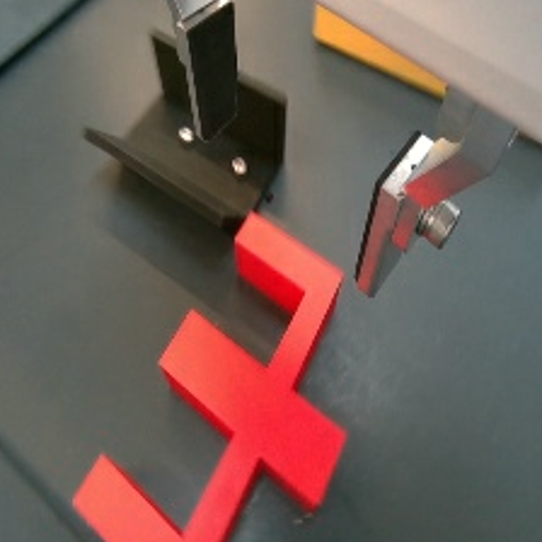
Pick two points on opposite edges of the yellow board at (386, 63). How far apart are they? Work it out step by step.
True span ≈ 12.2 cm
Endpoints: (316, 21), (437, 95)
Span in the image = √((437 - 316)² + (95 - 21)²) = 142 px
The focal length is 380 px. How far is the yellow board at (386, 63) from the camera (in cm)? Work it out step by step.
Depth = focal length × true span / span in the image = 380 × 12.2 / 142 = 32.6 cm
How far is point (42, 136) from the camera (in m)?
0.32
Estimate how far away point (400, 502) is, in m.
0.21
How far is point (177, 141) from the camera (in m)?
0.30
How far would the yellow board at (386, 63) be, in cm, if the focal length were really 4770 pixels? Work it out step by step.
Depth = focal length × true span / span in the image = 4770 × 12.2 / 142 = 409.8 cm
